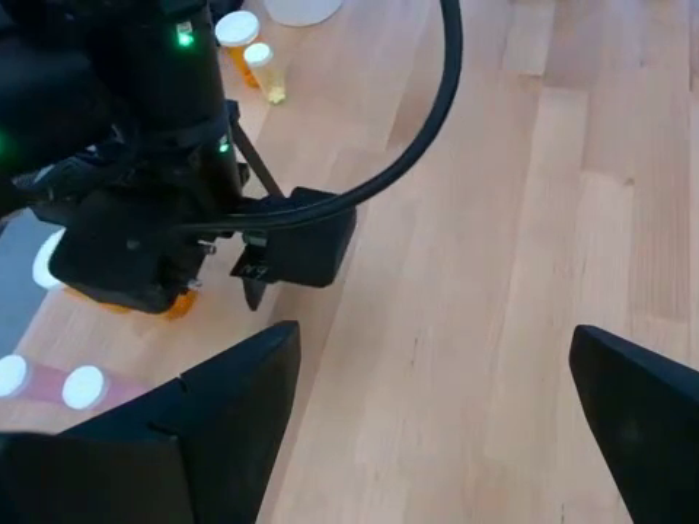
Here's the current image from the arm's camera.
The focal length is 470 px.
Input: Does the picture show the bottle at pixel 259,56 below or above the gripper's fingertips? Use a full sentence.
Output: The bottle at pixel 259,56 appears above the gripper's fingertips in the picture.
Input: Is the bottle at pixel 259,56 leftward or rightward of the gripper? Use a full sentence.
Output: In the photo, the bottle at pixel 259,56 is found to the left of the gripper.
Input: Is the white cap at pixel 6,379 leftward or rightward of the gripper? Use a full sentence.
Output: In the photo, the white cap at pixel 6,379 is found to the left of the gripper.
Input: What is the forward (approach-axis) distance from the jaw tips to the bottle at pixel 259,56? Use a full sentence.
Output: The forward distance from the fingertips along the tool axis to the bottle at pixel 259,56 is 412 mm.
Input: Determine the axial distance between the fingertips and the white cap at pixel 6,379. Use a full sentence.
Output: The forward distance from the fingertips along the tool axis to the white cap at pixel 6,379 is 161 mm.
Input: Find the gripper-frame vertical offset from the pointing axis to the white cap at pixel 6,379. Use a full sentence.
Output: Aligning the fingers with the white cap at pixel 6,379, as seen in the wrist camera, takes a vertical move of 116 mm down.
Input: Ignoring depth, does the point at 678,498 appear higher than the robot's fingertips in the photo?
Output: No.
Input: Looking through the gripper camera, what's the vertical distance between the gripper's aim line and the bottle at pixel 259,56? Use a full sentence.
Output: Looking through the wrist camera, the vertical separation between the gripper's forward line and the bottle at pixel 259,56 is 93 mm up.
